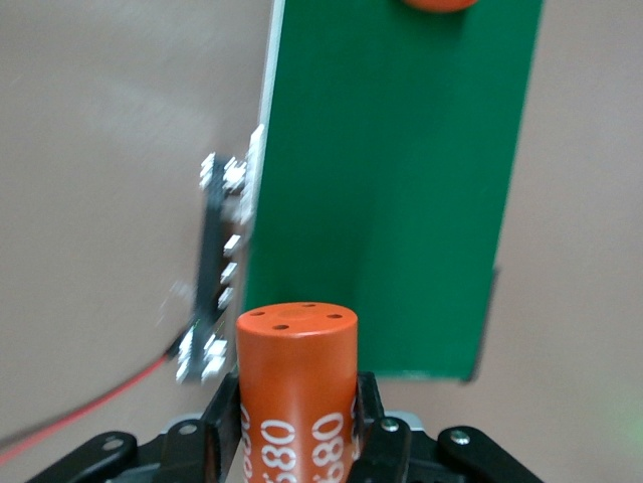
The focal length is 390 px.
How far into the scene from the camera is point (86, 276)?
0.808ft

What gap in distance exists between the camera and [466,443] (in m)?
0.104

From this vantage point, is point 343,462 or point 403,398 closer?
point 343,462

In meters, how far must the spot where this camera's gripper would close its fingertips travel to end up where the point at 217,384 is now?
0.135

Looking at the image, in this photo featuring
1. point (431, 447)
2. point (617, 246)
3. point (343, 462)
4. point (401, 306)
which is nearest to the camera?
point (431, 447)

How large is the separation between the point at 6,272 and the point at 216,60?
184 millimetres

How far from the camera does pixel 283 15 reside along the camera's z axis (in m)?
0.190

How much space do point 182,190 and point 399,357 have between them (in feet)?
0.569

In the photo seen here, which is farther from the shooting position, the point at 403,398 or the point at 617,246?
the point at 617,246

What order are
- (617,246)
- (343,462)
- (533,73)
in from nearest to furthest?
(343,462), (533,73), (617,246)

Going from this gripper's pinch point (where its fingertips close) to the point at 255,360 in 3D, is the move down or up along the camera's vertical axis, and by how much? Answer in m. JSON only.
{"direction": "up", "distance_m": 0.025}

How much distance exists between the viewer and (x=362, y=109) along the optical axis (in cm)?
20.6

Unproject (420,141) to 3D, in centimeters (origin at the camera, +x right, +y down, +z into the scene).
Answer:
(5.3, -5.8, 21.6)

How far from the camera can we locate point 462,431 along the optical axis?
108 millimetres

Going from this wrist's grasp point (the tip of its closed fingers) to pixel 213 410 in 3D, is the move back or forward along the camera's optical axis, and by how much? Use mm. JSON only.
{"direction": "back", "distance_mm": 36}

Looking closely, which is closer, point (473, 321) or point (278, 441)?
point (278, 441)

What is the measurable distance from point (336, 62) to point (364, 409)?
0.539ft

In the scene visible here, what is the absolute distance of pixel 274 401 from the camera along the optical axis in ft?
0.409

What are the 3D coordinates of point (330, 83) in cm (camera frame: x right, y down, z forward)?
(0.3, -8.4, 20.0)

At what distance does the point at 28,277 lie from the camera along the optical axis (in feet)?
0.781

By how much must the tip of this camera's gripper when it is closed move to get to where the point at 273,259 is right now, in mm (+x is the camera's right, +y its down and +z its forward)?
(-16, -55, 41)

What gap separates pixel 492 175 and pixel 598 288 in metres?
0.212

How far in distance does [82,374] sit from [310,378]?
0.205 meters

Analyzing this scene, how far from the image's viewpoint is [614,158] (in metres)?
0.338

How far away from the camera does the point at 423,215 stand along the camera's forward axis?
22.2 centimetres

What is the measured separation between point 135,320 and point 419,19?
251mm

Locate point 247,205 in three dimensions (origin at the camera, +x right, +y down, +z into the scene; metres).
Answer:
(-0.040, -0.021, 0.202)
